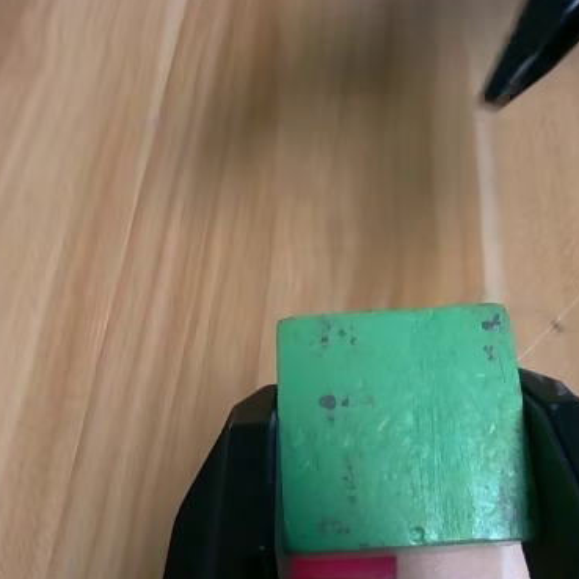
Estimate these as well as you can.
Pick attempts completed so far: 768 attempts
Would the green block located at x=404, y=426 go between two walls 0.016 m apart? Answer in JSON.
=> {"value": false}
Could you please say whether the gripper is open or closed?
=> The gripper appears to be closed around an object, with its fingers held apart by it.
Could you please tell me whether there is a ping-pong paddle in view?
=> No, there is no ping-pong paddle in view.
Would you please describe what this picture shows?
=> A scuffed green block sits between black gripper fingers above a light brown wood-grain surface, with a bit of pinkish red showing at the bottom edge.
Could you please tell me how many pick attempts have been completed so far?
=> So far, 768 pick attempts have been completed.
